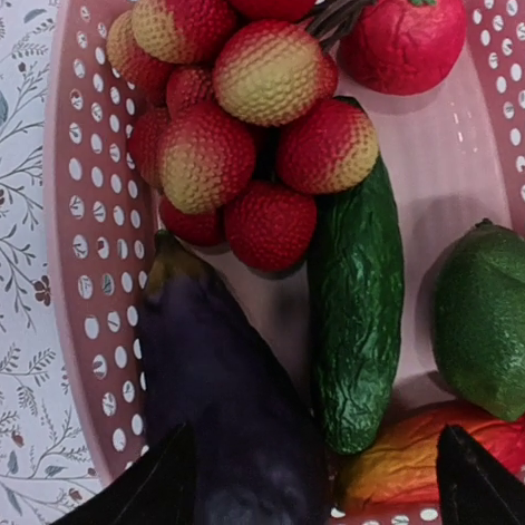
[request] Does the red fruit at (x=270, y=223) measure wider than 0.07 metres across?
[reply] no
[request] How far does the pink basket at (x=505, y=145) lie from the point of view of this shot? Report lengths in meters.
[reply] 0.181
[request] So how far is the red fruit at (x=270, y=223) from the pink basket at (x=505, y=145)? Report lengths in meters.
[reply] 0.134
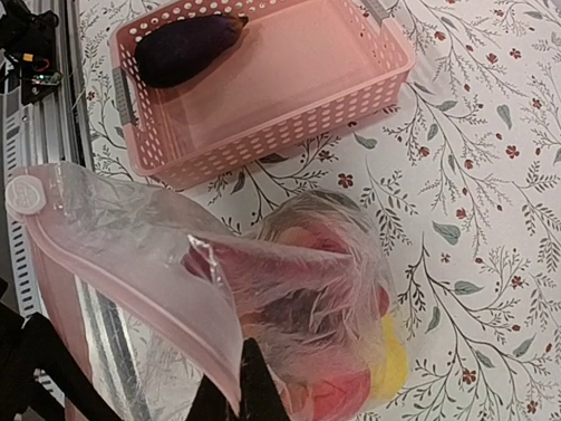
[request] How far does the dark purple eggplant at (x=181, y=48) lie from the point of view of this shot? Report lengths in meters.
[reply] 0.421
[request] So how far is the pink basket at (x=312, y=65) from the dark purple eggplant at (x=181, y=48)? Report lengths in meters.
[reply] 0.157
